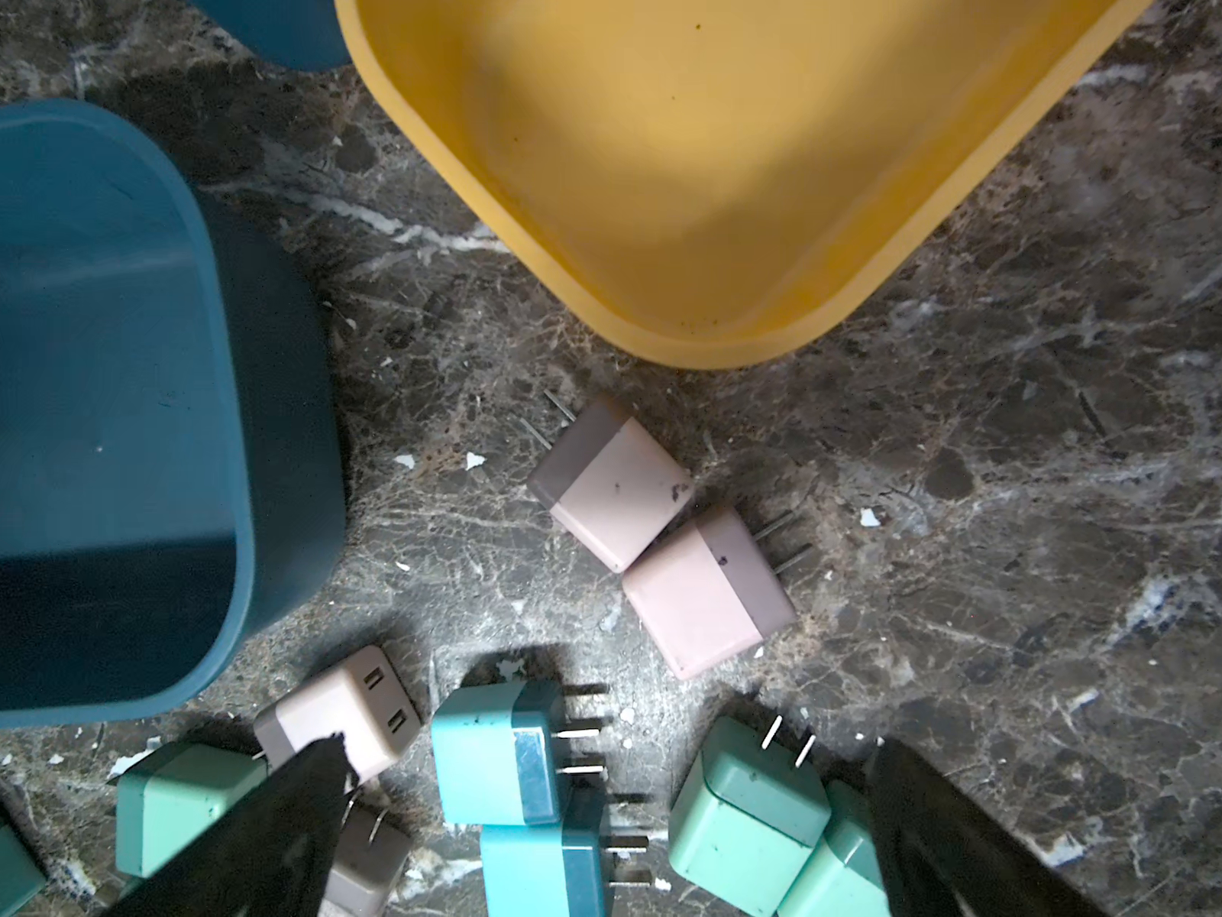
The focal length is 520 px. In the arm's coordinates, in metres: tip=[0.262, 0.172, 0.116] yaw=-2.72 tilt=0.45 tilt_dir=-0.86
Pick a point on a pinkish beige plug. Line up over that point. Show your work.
Pinkish beige plug: at (703, 590)
Spot straight below the gripper: (636, 618)
Offset right in the image ≈ 0.021 m
Offset up in the image ≈ 0.010 m
Image right, in the arm's axes = (cos(yaw), sin(yaw)) = (cos(-2.72), sin(-2.72)) = (-0.912, -0.409)
Image up, in the arm's axes = (-sin(yaw), cos(yaw)) = (0.409, -0.912)
Move = offset right × image right + offset up × image up = 0.021 × (-0.912, -0.409) + 0.010 × (0.409, -0.912) = (-0.015, -0.018) m
Target = tip + move = (0.262, 0.172) + (-0.015, -0.018) = (0.247, 0.154) m
Distance to move = √((-0.015)² + (-0.018)²) = 0.023 m
Already lined up (within 0.02 m)? 0.023 ≥ 0.02, so no
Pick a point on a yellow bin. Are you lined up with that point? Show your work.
Yellow bin: at (712, 160)
Spot straight below the gripper: (636, 618)
Offset right in the image ≈ 0.024 m
Offset up in the image ≈ 0.149 m
Image right, in the arm's axes = (cos(yaw), sin(yaw)) = (cos(-2.72), sin(-2.72)) = (-0.912, -0.409)
Image up, in the arm's axes = (-sin(yaw), cos(yaw)) = (0.409, -0.912)
Move = offset right × image right + offset up × image up = 0.024 × (-0.912, -0.409) + 0.149 × (0.409, -0.912) = (0.039, -0.146) m
Target = tip + move = (0.262, 0.172) + (0.039, -0.146) = (0.301, 0.026) m
Distance to move = √(0.039² + (-0.146)²) = 0.151 m
Lined up (within 0.02 m)? 0.151 ≥ 0.02, so no
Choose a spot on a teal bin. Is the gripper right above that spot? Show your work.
Teal bin: at (97, 542)
Spot straight below the gripper: (636, 618)
Offset right in the image ≈ -0.232 m
Offset up in the image ≈ 0.013 m
Image right, in the arm's axes = (cos(yaw), sin(yaw)) = (cos(-2.72), sin(-2.72)) = (-0.912, -0.409)
Image up, in the arm's axes = (-sin(yaw), cos(yaw)) = (0.409, -0.912)
Move = offset right × image right + offset up × image up = -0.232 × (-0.912, -0.409) + 0.013 × (0.409, -0.912) = (0.217, 0.083) m
Target = tip + move = (0.262, 0.172) + (0.217, 0.083) = (0.479, 0.255) m
Distance to move = √(0.217² + 0.083²) = 0.232 m
Lined up (within 0.02 m)? 0.232 ≥ 0.02, so no
